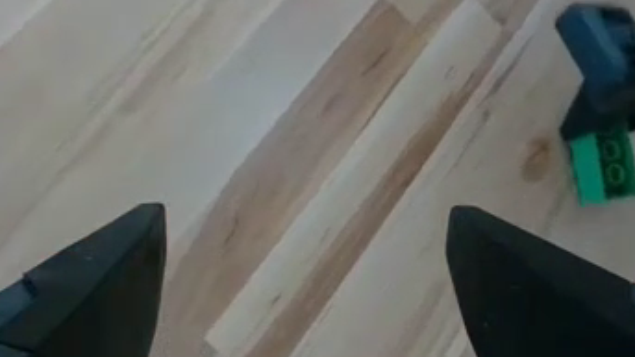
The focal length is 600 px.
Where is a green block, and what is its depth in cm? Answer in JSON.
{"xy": [602, 152], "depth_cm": 39.6}
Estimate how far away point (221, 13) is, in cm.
34.8
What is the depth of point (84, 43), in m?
0.321
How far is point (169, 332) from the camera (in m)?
0.310
